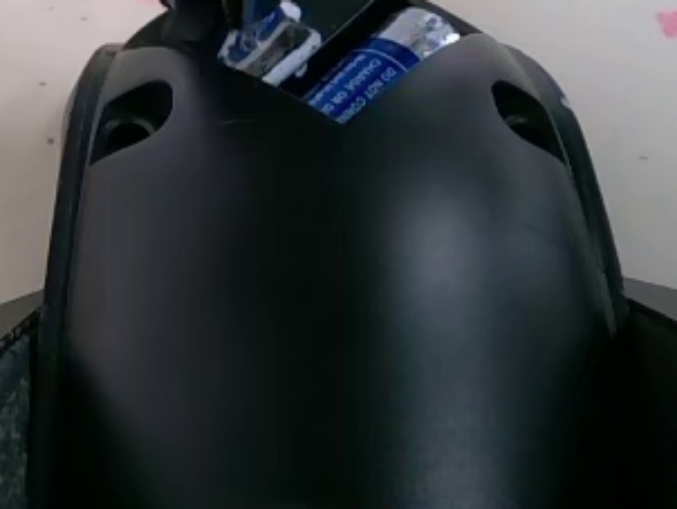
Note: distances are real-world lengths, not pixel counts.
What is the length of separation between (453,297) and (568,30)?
0.246 ft

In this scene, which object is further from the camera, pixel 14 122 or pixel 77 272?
pixel 14 122

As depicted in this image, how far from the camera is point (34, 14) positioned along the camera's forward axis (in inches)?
4.95

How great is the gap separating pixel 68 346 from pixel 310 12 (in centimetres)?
4.9

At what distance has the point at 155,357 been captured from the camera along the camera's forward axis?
0.077 metres

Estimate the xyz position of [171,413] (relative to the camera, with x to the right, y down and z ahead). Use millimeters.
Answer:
(-14, 14, 75)

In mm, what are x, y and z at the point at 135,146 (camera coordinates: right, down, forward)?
(-21, -11, 90)

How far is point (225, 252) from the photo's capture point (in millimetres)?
83

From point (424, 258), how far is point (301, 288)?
0.012 m

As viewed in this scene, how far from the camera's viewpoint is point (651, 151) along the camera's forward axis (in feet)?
0.431

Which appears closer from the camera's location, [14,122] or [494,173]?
[494,173]

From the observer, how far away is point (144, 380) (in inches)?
2.99

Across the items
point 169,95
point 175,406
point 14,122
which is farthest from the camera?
point 14,122

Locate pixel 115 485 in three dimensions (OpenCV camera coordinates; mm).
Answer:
(-19, 19, 72)

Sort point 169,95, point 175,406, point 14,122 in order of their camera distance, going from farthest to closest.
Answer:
point 14,122, point 169,95, point 175,406

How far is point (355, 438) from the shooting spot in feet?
0.251

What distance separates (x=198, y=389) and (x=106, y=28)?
0.234 feet

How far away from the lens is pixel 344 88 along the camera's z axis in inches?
3.81

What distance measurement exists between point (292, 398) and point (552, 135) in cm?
4.6

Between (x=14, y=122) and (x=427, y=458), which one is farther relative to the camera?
(x=14, y=122)

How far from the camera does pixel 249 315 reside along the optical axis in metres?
0.080

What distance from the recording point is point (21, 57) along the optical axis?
12.2cm
